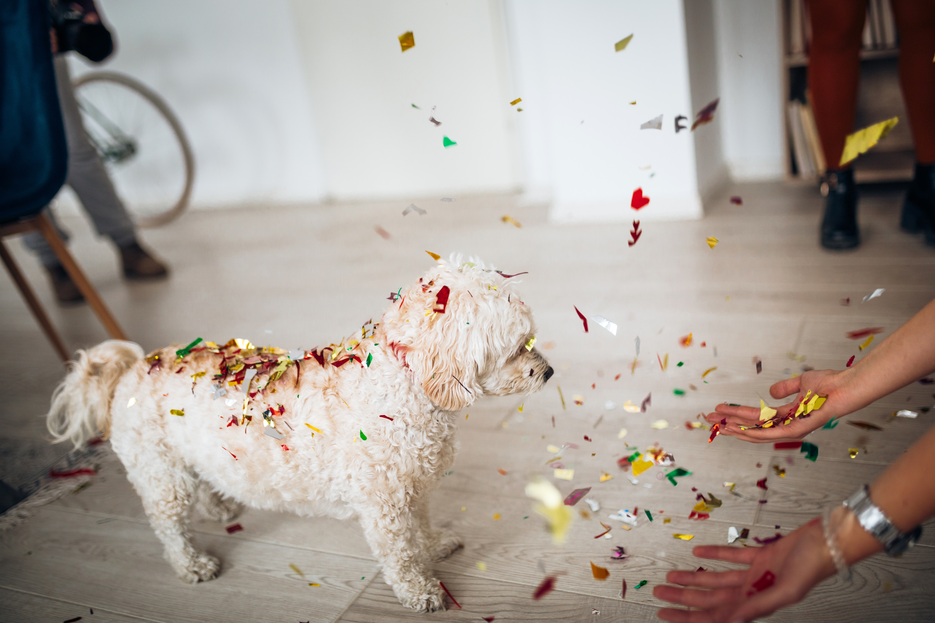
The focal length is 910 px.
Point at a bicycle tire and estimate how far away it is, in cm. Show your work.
Pixel: (175, 129)
Edge pixels: (119, 73), (182, 211)
Size in the image = sqrt((182 - 119)^2 + (211 - 73)^2) = 152 px
True size: about 52.3 cm
Depth = focal length * true size / size in the image = 910 * 52.3 / 152 = 313.1 cm
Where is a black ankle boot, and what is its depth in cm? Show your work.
Pixel: (840, 211)
Edge pixels: (840, 171), (840, 248)
Size in the image = 248 - 171 = 77 px
True size: about 16.1 cm
Depth = focal length * true size / size in the image = 910 * 16.1 / 77 = 190.3 cm
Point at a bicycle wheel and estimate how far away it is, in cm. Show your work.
Pixel: (138, 146)
Edge pixels: (97, 73), (176, 217)
Size in the image = sqrt((176 - 97)^2 + (217 - 73)^2) = 164 px
True size: about 59.7 cm
Depth = focal length * true size / size in the image = 910 * 59.7 / 164 = 331.3 cm
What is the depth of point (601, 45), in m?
2.21
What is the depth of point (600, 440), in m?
1.47
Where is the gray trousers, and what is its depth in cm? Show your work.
Pixel: (83, 177)
Edge pixels: (63, 54), (100, 234)
Size in the image = sqrt((100 - 63)^2 + (234 - 54)^2) = 184 px
True size: about 47.0 cm
Depth = focal length * true size / size in the image = 910 * 47.0 / 184 = 232.4 cm
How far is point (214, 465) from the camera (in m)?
1.27
